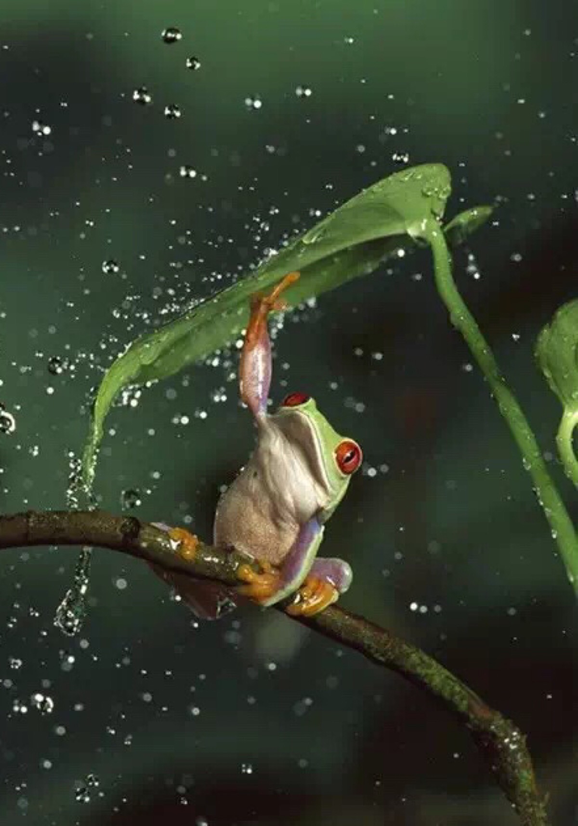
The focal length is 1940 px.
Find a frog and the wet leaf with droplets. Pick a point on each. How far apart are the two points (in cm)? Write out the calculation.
Frog: at (277, 495), depth ≈ 31.6 cm
Wet leaf with droplets: at (306, 255), depth ≈ 33.9 cm
Gap in the image plane ≈ 4.1 cm
Depth gap = 33.9 - 31.6 = 2.3 cm
Distance = sqrt(gap in the image plane^2 + depth gap^2) = sqrt(4.1^2 + 2.3^2) = 4.7 cm
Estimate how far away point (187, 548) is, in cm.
29.2
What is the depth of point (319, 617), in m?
0.303
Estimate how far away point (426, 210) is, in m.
0.356
